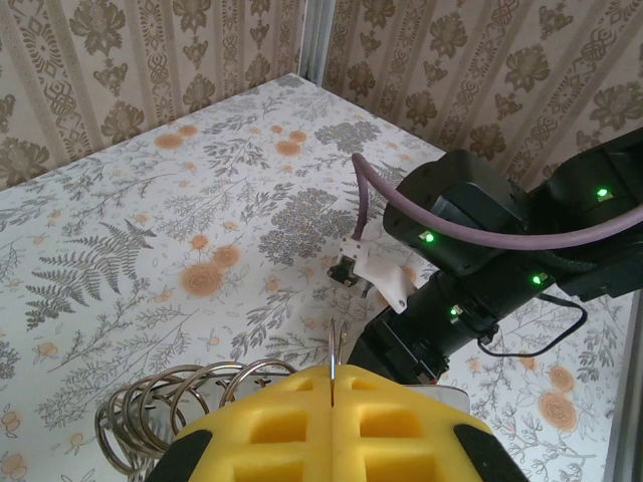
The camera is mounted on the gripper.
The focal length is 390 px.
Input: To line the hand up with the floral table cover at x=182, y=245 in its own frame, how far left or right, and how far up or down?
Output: left 17 cm, down 13 cm
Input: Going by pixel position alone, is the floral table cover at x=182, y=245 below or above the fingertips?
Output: above
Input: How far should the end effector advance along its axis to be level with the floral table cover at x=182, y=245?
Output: 34 cm
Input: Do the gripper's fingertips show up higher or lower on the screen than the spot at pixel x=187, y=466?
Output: higher
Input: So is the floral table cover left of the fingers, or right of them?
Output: left
